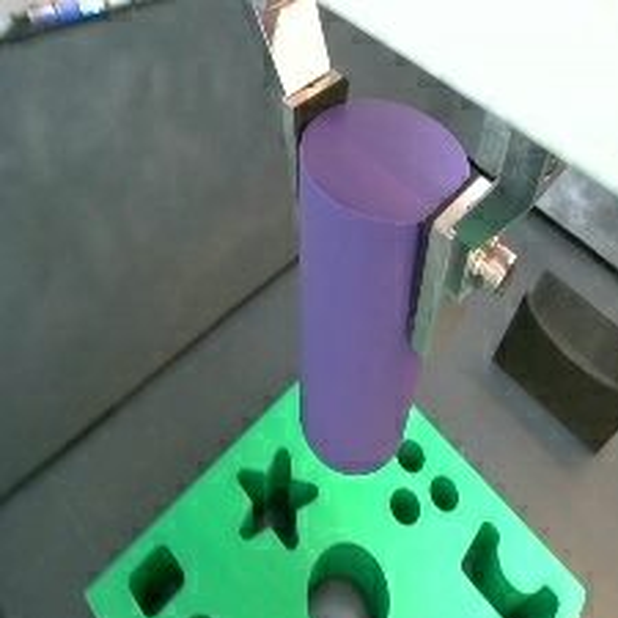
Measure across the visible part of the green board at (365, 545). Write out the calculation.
Physical size ≈ 27.8 cm
Edge pixels: (133, 545), (542, 545)
Size in pixels = 542 − 133 = 409 px
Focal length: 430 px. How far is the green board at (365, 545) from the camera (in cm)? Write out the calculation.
Distance = focal length × physical size / size in pixels = 430 × 27.8 / 409 = 29.2 cm
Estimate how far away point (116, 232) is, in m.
0.356
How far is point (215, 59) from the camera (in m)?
0.404
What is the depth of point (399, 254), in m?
0.119
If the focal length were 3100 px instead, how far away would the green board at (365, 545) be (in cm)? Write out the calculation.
Distance = focal length × physical size / size in pixels = 3100 × 27.8 / 409 = 210.7 cm
